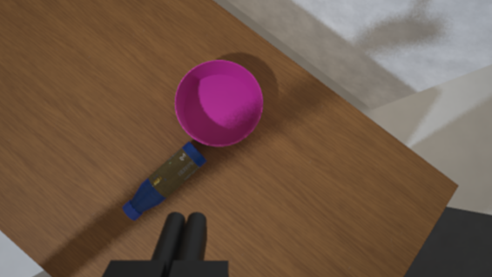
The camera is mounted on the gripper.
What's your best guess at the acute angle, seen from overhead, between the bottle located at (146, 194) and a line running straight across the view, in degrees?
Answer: Approximately 43°.
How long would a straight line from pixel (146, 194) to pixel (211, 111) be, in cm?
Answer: Approximately 16.9 centimeters.
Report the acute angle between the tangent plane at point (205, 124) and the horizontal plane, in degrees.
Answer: Approximately 0°.
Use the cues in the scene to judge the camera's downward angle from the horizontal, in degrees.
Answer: Approximately 83°.
